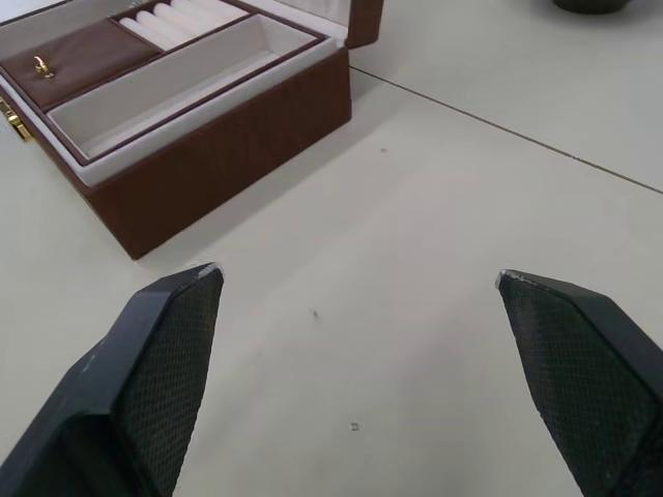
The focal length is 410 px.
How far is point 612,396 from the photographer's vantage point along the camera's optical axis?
6.4 centimetres

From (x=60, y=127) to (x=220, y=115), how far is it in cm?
8.9

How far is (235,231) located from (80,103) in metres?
0.110

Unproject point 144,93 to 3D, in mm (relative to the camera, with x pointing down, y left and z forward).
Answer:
(-92, 110, 237)

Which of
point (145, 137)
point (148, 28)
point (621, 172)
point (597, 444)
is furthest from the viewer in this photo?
point (148, 28)

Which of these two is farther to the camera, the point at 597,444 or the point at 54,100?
the point at 54,100

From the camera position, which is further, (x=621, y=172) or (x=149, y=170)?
(x=621, y=172)

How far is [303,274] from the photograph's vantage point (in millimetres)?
204

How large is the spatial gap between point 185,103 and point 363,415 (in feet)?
0.679

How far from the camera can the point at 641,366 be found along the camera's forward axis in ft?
0.198

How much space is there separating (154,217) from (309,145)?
107mm

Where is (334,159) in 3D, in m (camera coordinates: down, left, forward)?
(-0.056, -0.003, 0.257)

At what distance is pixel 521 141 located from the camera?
25.2 cm

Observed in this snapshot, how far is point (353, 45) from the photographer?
0.241 m

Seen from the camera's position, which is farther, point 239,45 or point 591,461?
point 239,45

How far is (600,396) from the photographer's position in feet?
0.219

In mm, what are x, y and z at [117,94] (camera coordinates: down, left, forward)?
(-88, 121, 228)

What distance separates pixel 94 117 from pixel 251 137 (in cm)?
8.9

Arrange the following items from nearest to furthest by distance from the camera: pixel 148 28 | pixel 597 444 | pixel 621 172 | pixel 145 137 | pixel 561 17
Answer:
pixel 597 444 < pixel 145 137 < pixel 621 172 < pixel 148 28 < pixel 561 17

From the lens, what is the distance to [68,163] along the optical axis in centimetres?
18.9

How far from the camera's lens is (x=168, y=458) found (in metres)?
0.069

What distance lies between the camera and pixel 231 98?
0.679 ft
